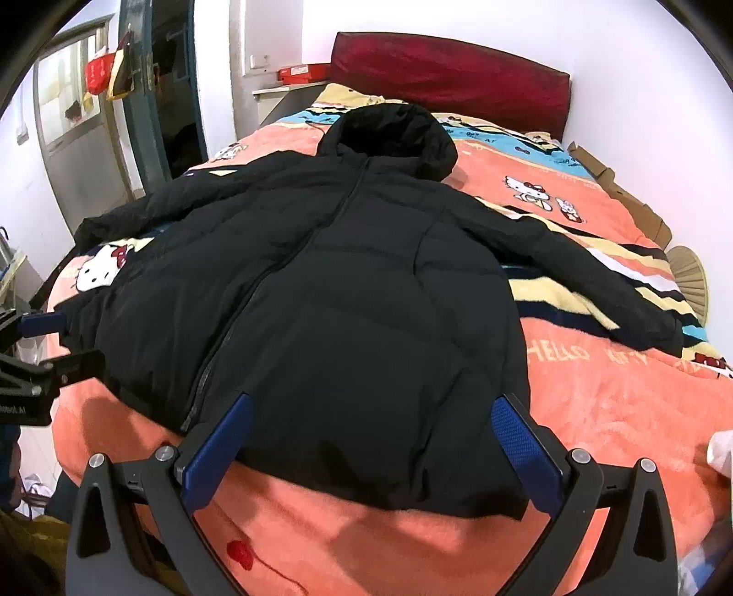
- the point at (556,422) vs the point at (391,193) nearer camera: The point at (556,422).
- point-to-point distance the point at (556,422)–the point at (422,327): 15.0 cm.
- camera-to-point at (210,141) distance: 118.6 cm.
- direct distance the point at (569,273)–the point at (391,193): 33.0 cm.
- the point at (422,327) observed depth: 21.4 cm.
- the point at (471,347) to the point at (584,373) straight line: 15.2 cm.
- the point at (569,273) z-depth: 32.7 cm.
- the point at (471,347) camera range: 20.6 cm.
